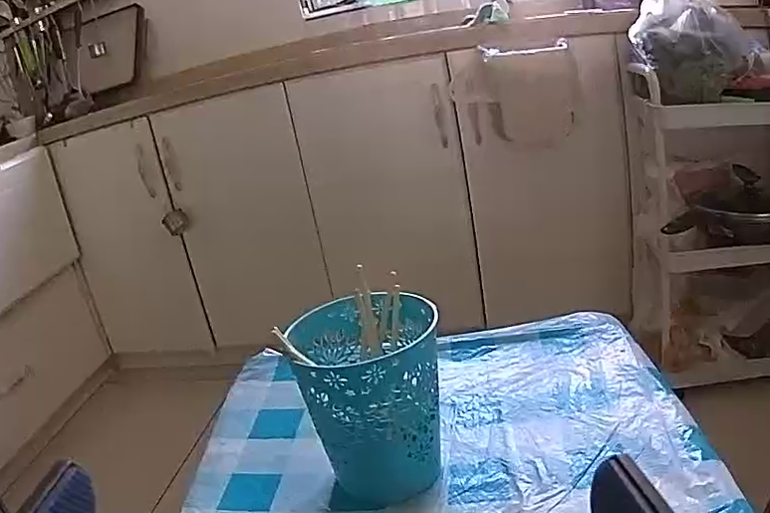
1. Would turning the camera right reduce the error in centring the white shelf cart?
yes
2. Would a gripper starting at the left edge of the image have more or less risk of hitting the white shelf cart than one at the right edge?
less
